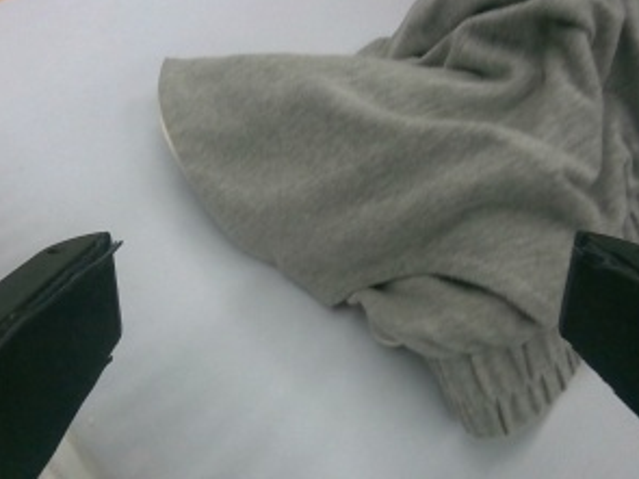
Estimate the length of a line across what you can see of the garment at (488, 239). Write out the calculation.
Real size ~ 17.4 cm
Edge pixels: (411, 9), (546, 412)
Size in pixels = sqrt((546 - 411)**2 + (412 - 9)**2) = 425 px
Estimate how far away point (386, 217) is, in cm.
17.7
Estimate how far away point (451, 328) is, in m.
0.17
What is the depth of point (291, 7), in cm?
35.9
